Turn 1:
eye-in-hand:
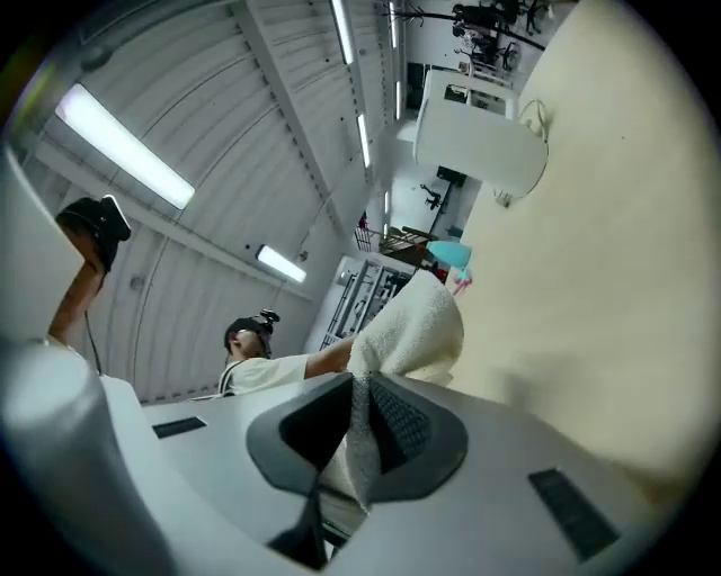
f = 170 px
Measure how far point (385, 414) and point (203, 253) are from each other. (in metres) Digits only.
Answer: 2.22
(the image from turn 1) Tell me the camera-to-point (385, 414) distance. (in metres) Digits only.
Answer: 0.09
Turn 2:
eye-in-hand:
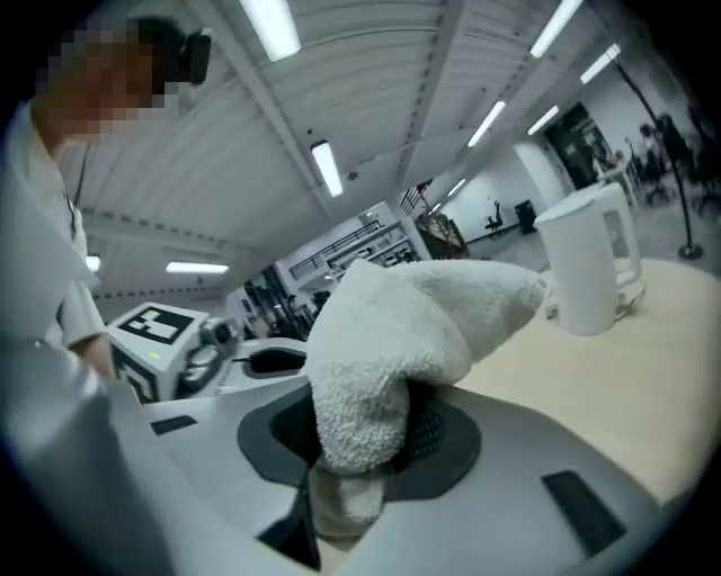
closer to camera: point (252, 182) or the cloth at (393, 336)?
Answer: cloth at (393, 336)
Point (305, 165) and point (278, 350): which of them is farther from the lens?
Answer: point (305, 165)
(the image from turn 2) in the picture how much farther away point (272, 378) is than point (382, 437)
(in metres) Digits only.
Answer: 0.05
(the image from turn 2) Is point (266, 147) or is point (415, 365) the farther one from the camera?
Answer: point (266, 147)
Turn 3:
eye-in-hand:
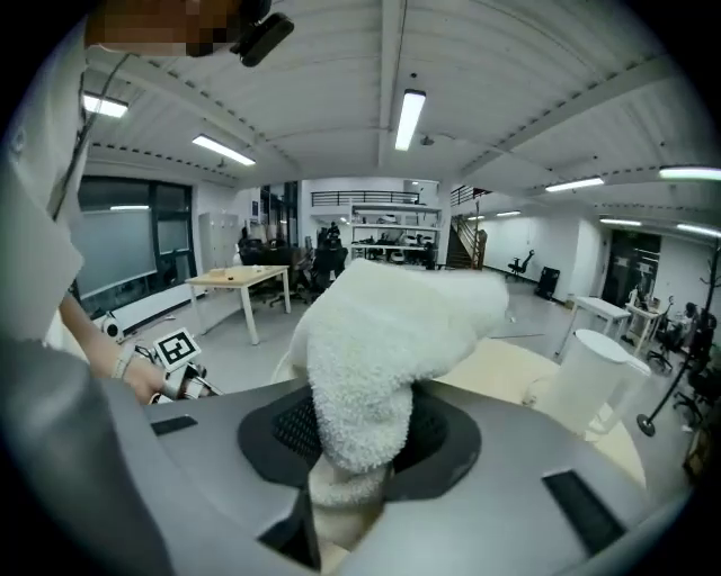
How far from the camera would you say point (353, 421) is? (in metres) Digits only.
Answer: 0.07
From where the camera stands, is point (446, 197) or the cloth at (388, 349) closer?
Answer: cloth at (388, 349)
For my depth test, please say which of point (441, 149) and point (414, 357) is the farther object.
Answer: point (441, 149)
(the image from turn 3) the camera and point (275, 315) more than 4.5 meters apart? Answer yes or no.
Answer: no
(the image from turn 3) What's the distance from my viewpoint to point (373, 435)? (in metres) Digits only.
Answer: 0.06
